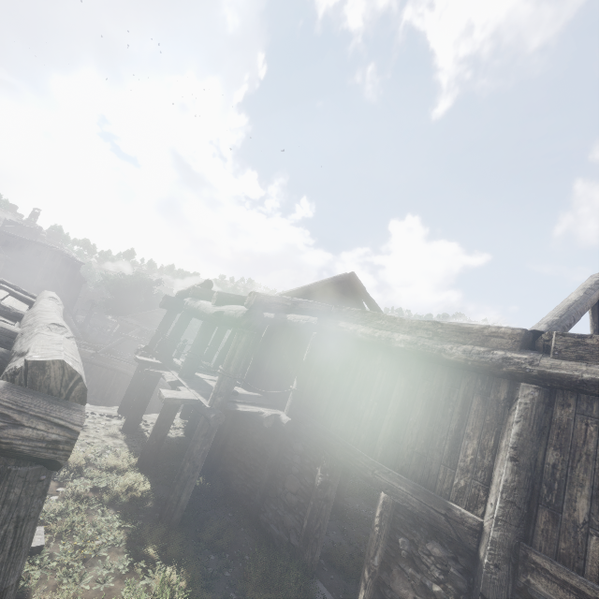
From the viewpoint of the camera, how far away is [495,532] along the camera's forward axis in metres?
3.97

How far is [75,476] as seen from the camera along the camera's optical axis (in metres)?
6.70

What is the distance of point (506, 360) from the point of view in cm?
472

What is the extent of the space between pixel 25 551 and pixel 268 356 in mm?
7429

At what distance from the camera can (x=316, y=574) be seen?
20.0 feet

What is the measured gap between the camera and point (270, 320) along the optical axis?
1003cm

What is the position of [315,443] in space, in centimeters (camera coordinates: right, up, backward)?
(37, -325, -677)

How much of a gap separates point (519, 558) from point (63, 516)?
722cm

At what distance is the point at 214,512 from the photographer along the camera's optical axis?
7027 mm

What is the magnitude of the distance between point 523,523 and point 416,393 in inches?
87.2

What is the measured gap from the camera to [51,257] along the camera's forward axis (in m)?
41.9

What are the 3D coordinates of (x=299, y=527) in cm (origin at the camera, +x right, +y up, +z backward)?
(1, -476, -626)

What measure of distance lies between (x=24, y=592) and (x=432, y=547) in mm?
5693

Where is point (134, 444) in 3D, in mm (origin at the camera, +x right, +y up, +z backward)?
(-5042, -4413, -9141)

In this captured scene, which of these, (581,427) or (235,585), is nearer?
(581,427)

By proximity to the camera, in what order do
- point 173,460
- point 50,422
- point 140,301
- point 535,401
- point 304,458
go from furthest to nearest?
point 140,301 > point 173,460 > point 304,458 > point 535,401 > point 50,422

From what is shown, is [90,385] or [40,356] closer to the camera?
[40,356]

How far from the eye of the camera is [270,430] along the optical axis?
8133mm

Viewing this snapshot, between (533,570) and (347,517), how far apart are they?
242 inches

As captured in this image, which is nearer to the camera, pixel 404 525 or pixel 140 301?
pixel 404 525

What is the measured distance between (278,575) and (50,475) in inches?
203

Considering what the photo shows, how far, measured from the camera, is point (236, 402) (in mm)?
7352

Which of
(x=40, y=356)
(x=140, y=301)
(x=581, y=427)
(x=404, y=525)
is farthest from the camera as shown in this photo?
(x=140, y=301)
